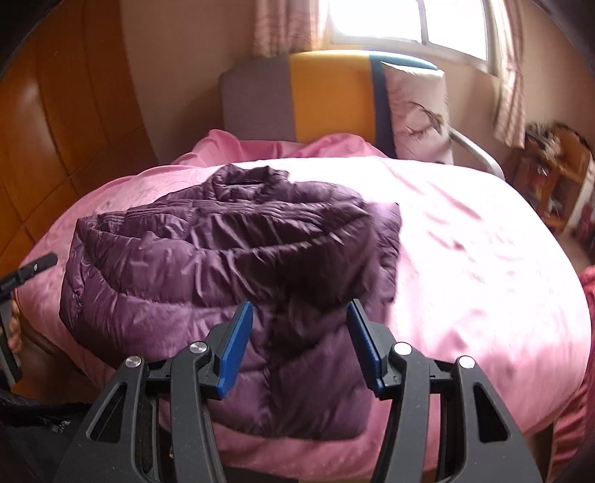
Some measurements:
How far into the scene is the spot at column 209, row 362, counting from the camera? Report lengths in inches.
approximately 2.8in
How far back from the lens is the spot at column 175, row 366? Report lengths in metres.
approximately 0.063m
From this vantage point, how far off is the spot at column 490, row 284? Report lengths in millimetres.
approximately 237mm
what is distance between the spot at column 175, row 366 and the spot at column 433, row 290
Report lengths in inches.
approximately 11.2in
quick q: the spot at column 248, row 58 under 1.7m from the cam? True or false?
true
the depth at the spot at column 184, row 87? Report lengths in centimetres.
approximately 101.7cm
